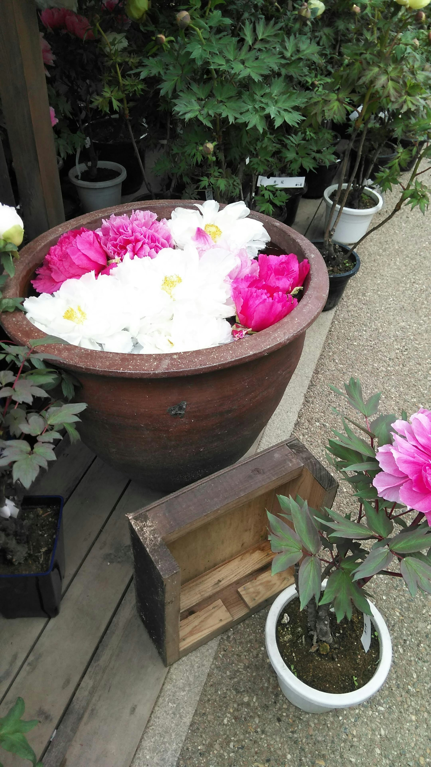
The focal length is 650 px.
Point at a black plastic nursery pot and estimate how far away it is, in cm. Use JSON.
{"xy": [339, 278], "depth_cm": 209.2}
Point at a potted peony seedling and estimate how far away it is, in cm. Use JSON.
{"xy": [348, 557], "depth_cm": 95.8}
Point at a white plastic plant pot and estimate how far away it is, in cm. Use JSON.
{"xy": [309, 693], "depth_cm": 107.8}
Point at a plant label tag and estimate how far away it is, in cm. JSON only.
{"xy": [282, 182], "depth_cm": 188.6}
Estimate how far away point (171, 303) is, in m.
1.198
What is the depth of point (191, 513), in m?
1.083
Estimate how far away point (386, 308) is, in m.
2.284
